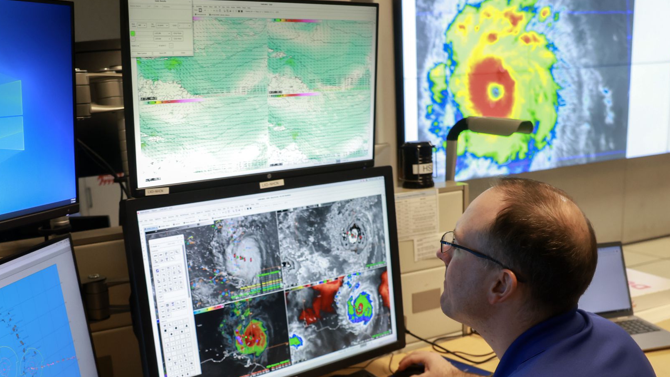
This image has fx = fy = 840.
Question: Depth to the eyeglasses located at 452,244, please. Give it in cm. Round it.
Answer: roughly 140 centimetres

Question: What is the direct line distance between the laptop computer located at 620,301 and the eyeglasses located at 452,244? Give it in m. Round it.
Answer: roughly 0.78 metres

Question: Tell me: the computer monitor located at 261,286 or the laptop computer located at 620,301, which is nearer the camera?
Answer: the computer monitor

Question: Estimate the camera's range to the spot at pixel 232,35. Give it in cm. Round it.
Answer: roughly 158 centimetres

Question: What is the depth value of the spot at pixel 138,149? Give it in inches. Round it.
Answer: roughly 60 inches

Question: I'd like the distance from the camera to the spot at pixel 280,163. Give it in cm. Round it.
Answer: roughly 169 centimetres

